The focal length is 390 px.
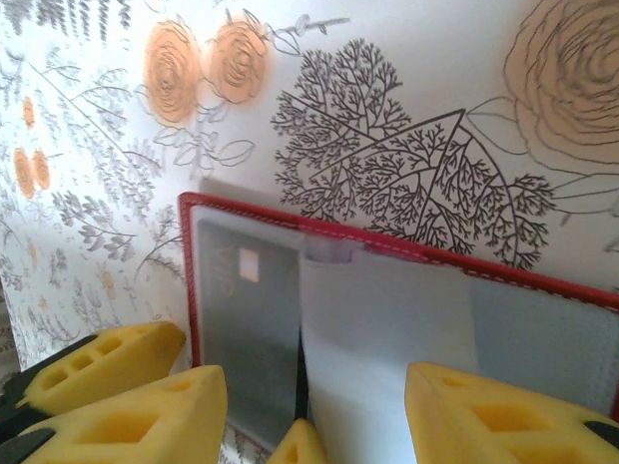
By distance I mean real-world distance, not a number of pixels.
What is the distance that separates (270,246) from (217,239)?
0.091 feet

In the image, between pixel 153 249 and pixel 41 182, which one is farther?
pixel 41 182

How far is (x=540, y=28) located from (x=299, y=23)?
2.56 inches

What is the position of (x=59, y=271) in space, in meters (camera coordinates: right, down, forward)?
(-0.189, 0.030, 0.292)

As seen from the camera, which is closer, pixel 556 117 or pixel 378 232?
pixel 556 117

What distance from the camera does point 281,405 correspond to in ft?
0.470

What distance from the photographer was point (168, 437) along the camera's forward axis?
0.061 meters

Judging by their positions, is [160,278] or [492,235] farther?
[160,278]

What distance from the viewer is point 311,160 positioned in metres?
0.122

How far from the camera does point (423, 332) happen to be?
0.103m

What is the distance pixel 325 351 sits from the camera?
12.3cm

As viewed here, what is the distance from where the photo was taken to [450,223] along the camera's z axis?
0.098m

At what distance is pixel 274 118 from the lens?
0.128 metres

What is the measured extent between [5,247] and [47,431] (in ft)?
1.327

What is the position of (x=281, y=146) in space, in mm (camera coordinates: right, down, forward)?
(-9, -28, 129)

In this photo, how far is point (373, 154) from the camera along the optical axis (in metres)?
0.108

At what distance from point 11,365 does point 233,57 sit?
564 mm
